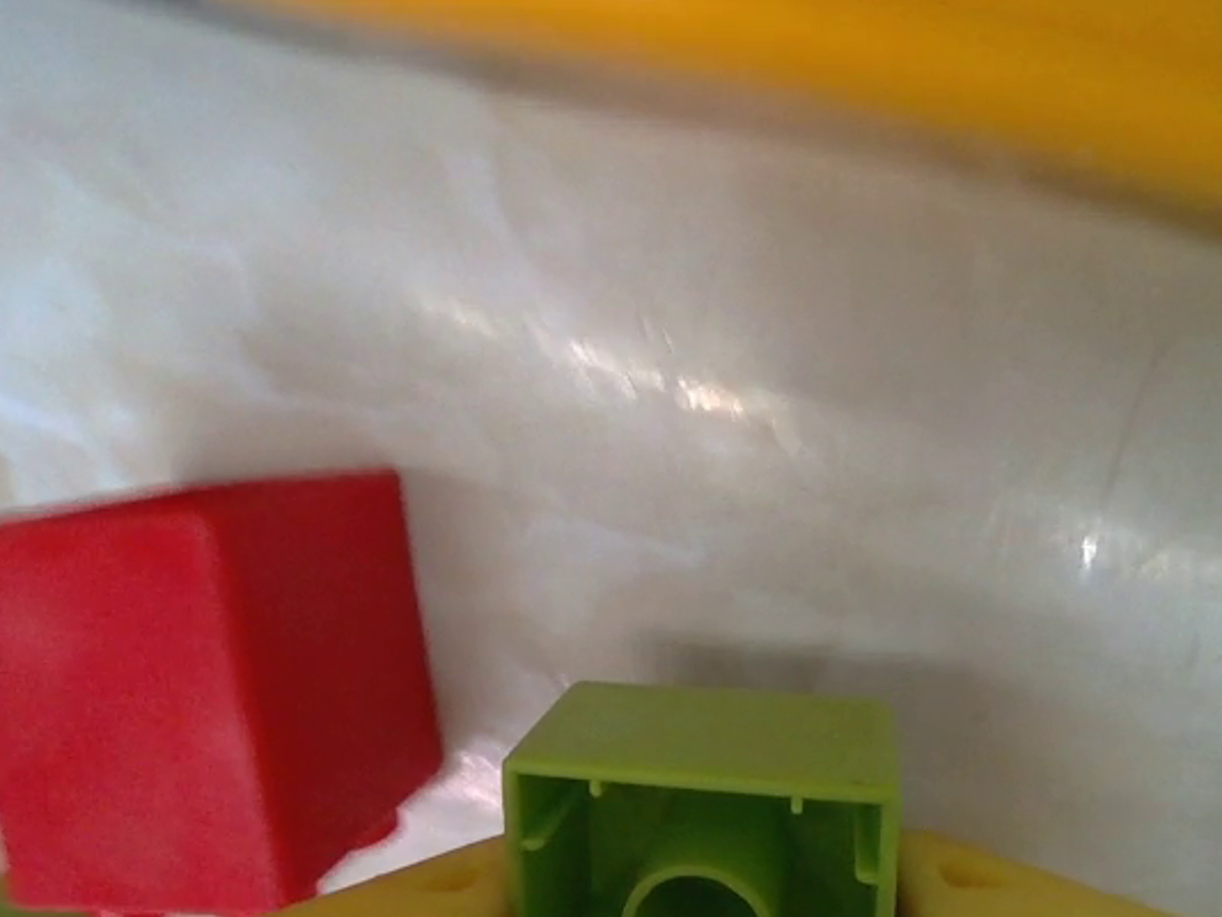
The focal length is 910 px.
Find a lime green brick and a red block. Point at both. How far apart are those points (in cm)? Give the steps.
Lime green brick: at (705, 837), depth: about 7.9 cm
Red block: at (200, 682), depth: about 7.8 cm
Difference across the image: about 4.6 cm
Depth difference = 7.9 - 7.8 = 0.1 cm
Straight-line distance = sqrt(difference across the image^2 + depth difference^2) = sqrt(4.6^2 + 0.1^2) = 4.6 cm
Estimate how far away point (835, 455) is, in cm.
9.5
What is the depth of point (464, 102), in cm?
9.6
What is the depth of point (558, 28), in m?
0.062
